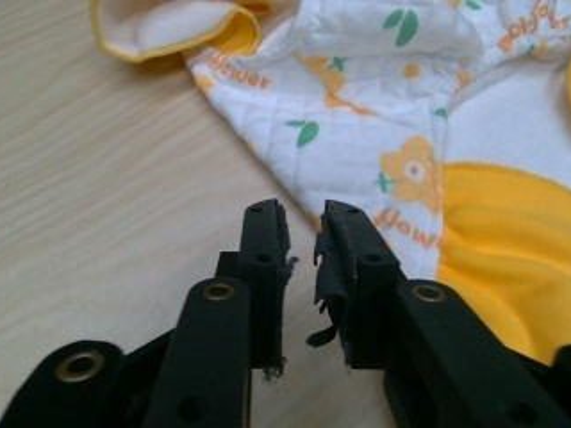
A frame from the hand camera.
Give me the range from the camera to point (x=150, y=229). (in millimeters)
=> Close to 144 mm.
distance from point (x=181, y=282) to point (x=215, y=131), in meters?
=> Close to 0.068 m.
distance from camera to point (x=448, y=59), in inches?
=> Depth: 6.6 in.
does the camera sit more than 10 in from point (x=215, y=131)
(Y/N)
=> N
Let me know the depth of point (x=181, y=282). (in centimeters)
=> Maybe 13.4 cm.
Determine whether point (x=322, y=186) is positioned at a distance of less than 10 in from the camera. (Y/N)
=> Y
